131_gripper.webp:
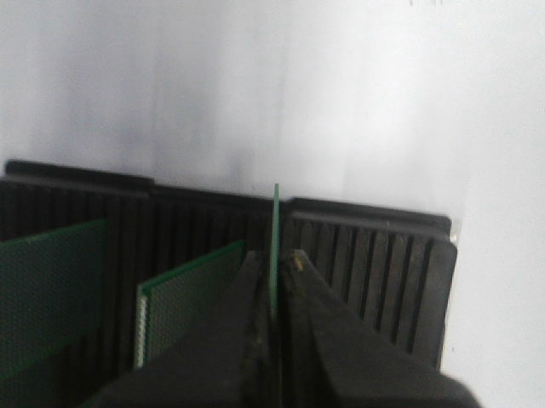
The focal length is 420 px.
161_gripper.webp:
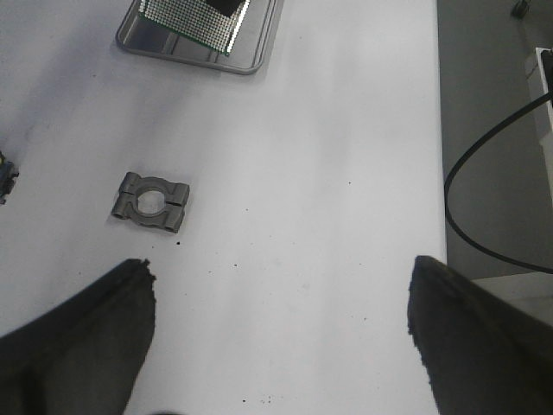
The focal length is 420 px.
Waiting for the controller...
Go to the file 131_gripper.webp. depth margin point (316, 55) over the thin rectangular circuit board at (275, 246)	0.12 m
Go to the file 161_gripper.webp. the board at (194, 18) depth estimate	0.36 m
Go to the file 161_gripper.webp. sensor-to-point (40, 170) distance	0.35 m
